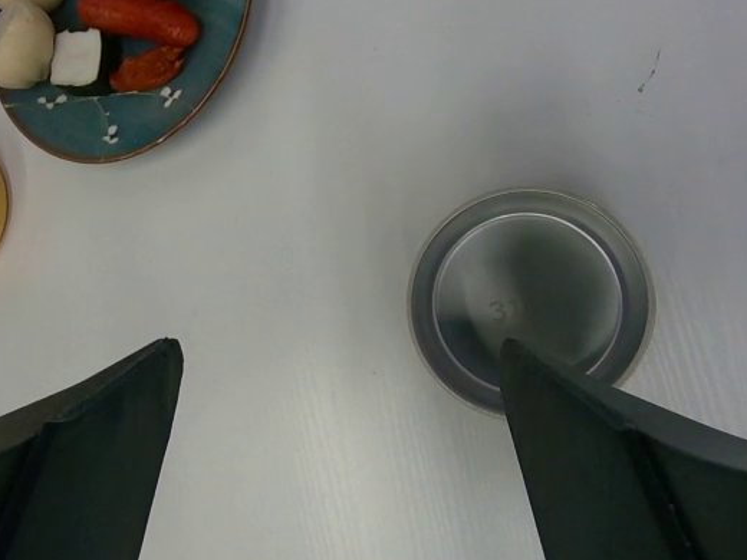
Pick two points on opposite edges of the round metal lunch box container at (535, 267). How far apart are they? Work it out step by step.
True size: about 12.4 cm
Opposite edges: (412, 326), (644, 265)
Size in pixels = sqrt((644 - 412)^2 + (326 - 265)^2) = 240 px
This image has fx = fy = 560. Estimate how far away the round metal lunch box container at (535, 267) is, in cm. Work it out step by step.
Depth = focal length * true size / size in pixels = 560 * 12.4 / 240 = 28.9 cm
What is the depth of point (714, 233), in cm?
28.6
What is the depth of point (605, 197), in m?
0.303
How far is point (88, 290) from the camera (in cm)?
40.5
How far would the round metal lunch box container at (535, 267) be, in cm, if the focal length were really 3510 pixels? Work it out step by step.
Depth = focal length * true size / size in pixels = 3510 * 12.4 / 240 = 181.3 cm
